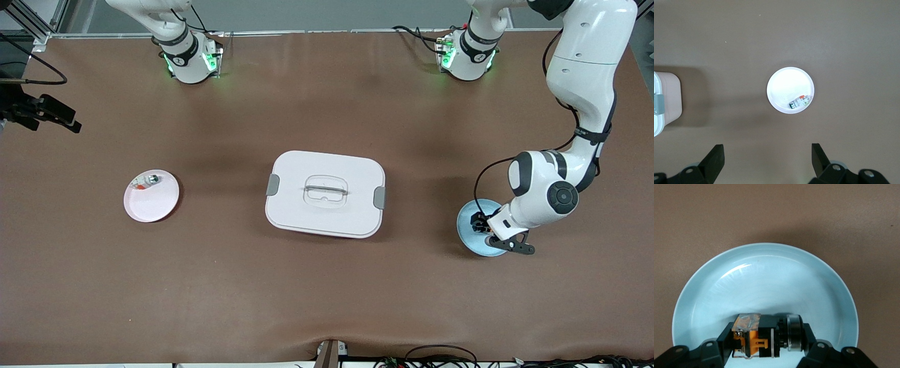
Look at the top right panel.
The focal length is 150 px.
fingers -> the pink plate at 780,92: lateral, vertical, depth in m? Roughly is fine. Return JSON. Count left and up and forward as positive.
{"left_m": -0.03, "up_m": 0.01, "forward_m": 0.42}
